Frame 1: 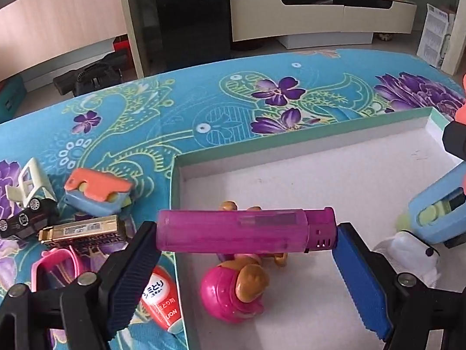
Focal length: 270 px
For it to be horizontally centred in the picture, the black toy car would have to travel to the right.
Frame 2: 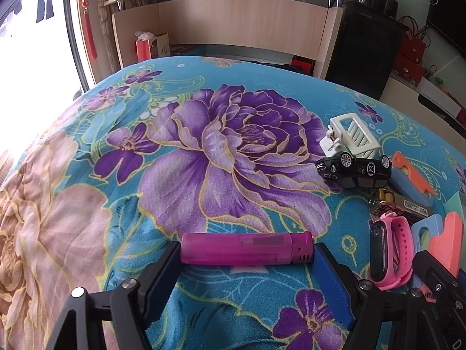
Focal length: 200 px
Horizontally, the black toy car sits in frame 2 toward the right.
